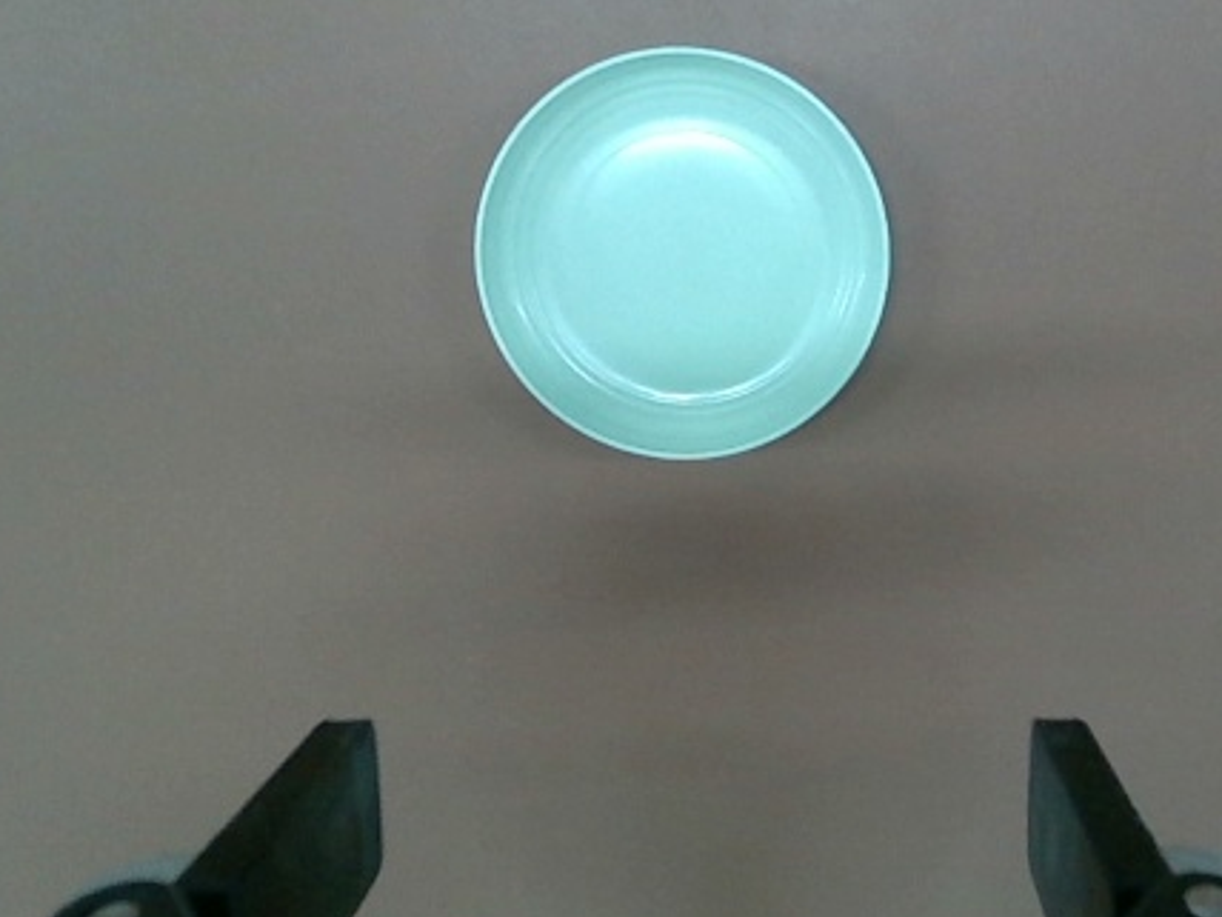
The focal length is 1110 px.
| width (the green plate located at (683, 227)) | 19.5 centimetres |
